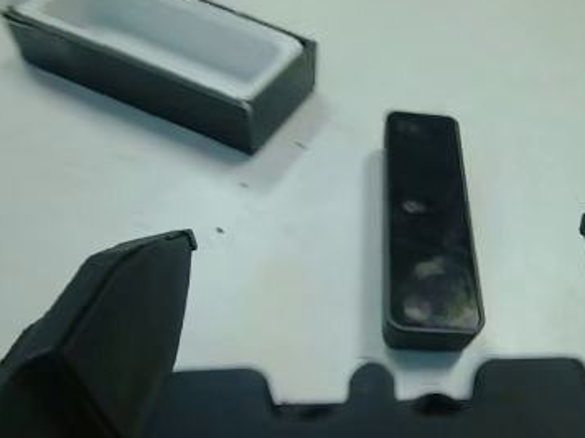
hey which is further back, point <409, 249> or point <215, 185>
=> point <215, 185>
hey which is further back, point <71, 252> or point <343, 84>
=> point <343, 84>
hey which is further back, point <114, 152> or point <508, 61>
=> point <508, 61>
Say the depth of point <424, 139>.
=> 0.172 meters
